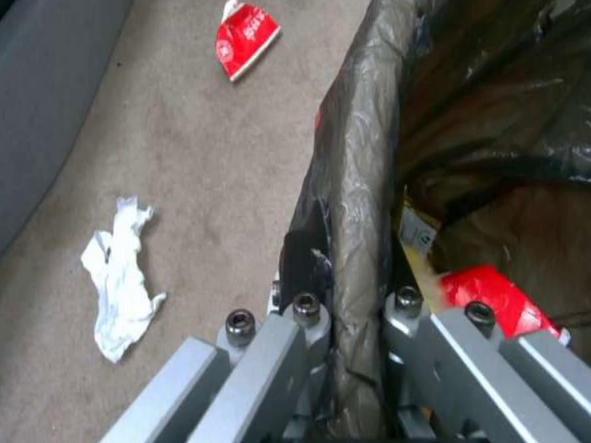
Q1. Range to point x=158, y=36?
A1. 32.2 inches.

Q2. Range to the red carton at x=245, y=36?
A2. 28.5 inches.

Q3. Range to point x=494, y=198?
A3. 11.8 inches.

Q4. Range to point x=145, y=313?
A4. 19.8 inches.

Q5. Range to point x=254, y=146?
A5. 25.0 inches.

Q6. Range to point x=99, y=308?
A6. 20.5 inches.

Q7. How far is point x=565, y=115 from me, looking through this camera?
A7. 8.6 inches.

